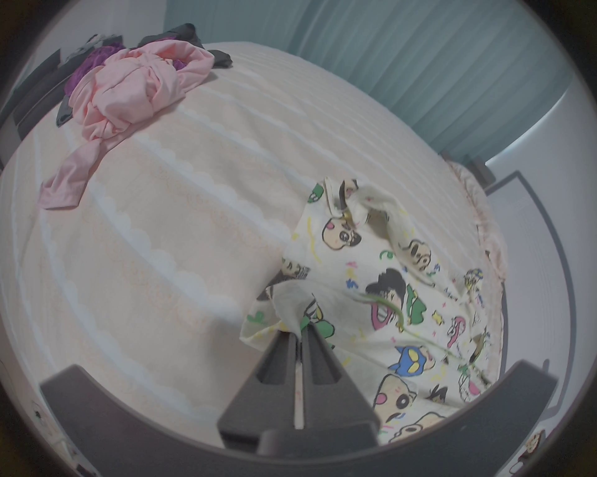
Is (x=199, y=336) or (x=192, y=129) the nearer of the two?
(x=199, y=336)

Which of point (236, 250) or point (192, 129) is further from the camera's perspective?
point (192, 129)

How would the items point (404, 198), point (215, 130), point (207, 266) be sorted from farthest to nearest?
1. point (404, 198)
2. point (215, 130)
3. point (207, 266)

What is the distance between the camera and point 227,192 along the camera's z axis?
0.138 metres

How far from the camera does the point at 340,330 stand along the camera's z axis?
10.0 centimetres

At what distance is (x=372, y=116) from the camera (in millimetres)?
432

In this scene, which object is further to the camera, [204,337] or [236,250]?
[236,250]

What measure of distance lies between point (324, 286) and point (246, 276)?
0.192 ft

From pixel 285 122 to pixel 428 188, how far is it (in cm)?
39.2

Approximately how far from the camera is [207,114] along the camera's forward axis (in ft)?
0.563

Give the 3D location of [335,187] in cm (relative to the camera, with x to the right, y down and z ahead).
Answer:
(4.3, -5.8, 17.6)

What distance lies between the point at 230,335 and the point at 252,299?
0.098ft

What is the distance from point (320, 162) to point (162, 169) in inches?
7.30

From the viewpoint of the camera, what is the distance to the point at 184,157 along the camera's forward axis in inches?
5.33

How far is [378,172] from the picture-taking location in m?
0.251

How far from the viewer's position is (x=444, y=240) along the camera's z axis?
264 mm

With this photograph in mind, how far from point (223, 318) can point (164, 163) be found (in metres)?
0.157

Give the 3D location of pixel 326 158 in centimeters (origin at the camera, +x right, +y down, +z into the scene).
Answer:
(4.2, -11.4, 21.2)

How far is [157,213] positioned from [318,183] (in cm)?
16.3

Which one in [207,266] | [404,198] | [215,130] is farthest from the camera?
[404,198]

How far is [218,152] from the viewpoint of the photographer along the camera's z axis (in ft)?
0.500

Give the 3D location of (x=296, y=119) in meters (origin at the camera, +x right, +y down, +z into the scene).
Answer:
(-0.001, -0.202, 0.234)

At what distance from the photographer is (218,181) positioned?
0.139 m
